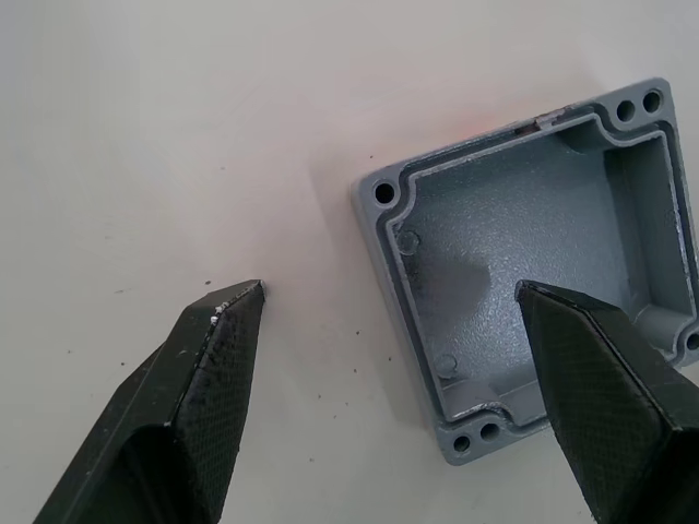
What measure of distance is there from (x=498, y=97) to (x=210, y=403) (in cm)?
9.3

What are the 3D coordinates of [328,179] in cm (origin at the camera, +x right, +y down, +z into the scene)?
(-0.5, -2.0, 10.1)

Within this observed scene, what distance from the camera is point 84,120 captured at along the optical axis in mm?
93

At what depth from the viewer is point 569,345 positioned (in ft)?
0.254

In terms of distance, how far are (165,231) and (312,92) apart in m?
0.047

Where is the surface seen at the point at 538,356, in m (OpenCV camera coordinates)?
(0.040, 0.020, 0.091)

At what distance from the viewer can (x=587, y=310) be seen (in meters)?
0.074

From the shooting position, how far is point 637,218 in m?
0.112

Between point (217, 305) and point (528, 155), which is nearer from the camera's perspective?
point (217, 305)

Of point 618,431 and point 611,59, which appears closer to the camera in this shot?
point 618,431

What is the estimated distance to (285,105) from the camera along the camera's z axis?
9.8 cm

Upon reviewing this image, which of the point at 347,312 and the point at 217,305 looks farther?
the point at 347,312

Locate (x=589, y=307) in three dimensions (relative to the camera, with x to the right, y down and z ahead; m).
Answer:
(0.043, 0.008, 0.076)

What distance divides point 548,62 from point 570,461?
90 mm

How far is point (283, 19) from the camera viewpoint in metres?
0.096

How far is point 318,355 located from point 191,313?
0.039m

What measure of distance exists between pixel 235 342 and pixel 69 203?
0.168 ft

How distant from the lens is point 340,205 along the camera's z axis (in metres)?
0.102

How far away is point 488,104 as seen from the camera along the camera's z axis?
0.340 feet

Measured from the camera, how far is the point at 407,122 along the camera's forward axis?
102mm

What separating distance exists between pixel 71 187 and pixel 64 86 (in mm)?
21
